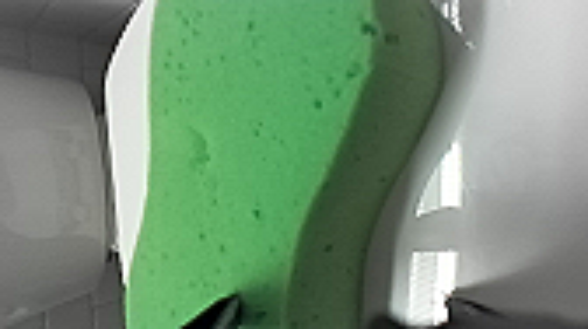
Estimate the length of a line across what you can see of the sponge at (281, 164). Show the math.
Real size ≈ 11.4 cm
Edge pixels: (152, 164), (404, 164)
Apparent size = 404 - 152 = 252 px
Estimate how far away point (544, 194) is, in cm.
9.5
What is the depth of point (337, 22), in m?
0.082
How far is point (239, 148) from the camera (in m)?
0.111
